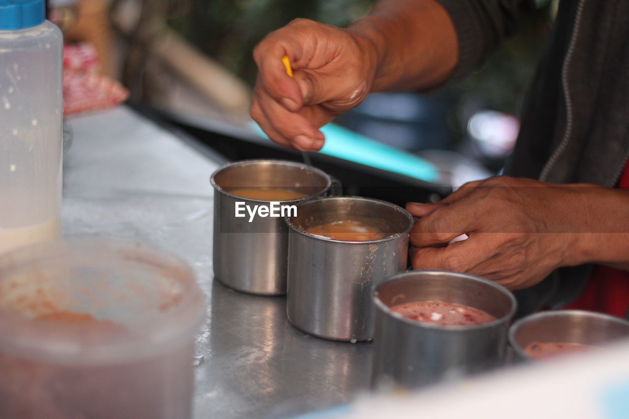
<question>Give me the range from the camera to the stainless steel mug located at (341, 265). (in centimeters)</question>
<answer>It's roughly 65 cm from the lens.</answer>
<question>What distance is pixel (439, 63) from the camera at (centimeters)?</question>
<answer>About 96 cm.</answer>
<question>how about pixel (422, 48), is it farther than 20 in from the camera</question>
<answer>yes</answer>
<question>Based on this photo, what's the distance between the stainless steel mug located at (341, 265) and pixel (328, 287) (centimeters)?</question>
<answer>Roughly 2 cm.</answer>
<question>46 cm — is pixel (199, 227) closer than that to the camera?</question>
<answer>no</answer>
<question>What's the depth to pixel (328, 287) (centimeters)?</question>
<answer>Approximately 66 cm.</answer>
